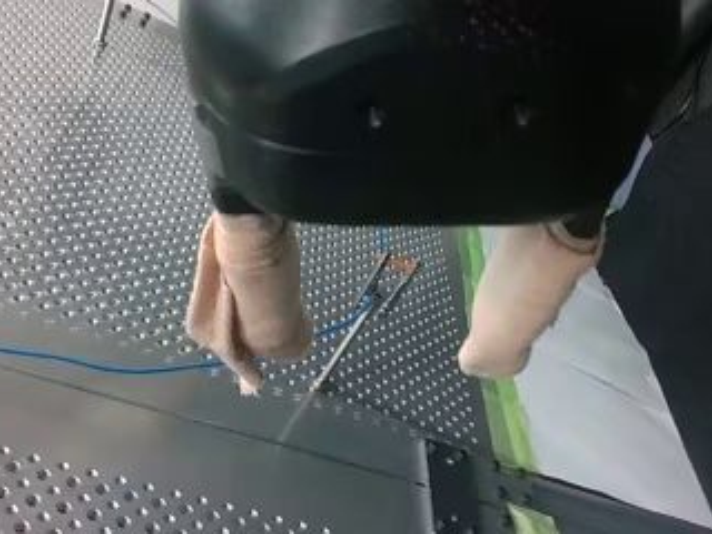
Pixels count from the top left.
Give the 3D distance separating the spot at column 90, row 508 and the spot at column 397, row 250. Reply in plain English.
Answer: Somewhere around 51.9cm.
Depth estimate for the spot at column 5, row 154, please. Reply in plain English.
Answer: That's 67.4cm.
Can you measure the spot at column 370, row 394 to the spot at column 621, row 452? Reply in plain English.
Answer: Looks like 33.6cm.
In this photo, does the spot at column 370, row 394 lie less than 84cm from the point the shot was taken from? Yes or no?
Answer: Yes
How much farther from the camera is the spot at column 621, row 452 than the spot at column 90, row 508? Reply in plain English.
Answer: About 33.4cm.
How far is the spot at column 5, row 154 located from the spot at column 3, row 23? Reply in plain English.
Answer: Just about 27.4cm.
